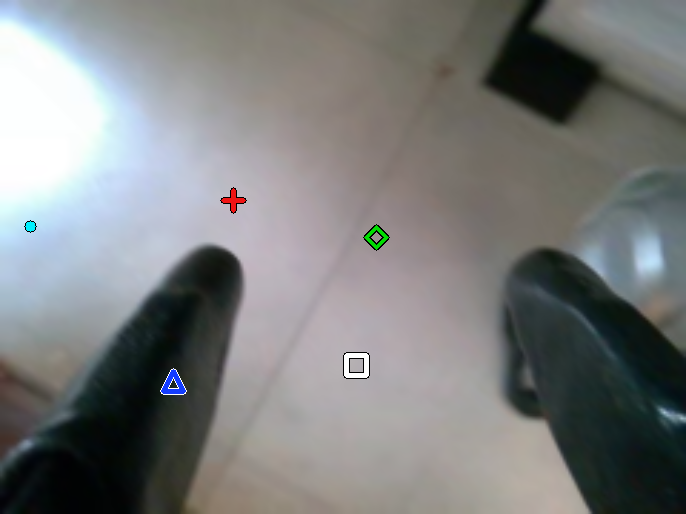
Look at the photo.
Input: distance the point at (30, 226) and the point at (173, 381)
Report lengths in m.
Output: Estimated: 0.689 m.
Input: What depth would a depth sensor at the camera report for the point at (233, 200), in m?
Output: 0.572 m, roughly.
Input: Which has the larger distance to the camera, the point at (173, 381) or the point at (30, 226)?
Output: The point at (30, 226), I'd say.
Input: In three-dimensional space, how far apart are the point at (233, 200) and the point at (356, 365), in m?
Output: It comes to 0.270 m.
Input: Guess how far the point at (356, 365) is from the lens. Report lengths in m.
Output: That's 0.579 m.
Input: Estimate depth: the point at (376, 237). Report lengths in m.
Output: About 0.561 m from the camera.
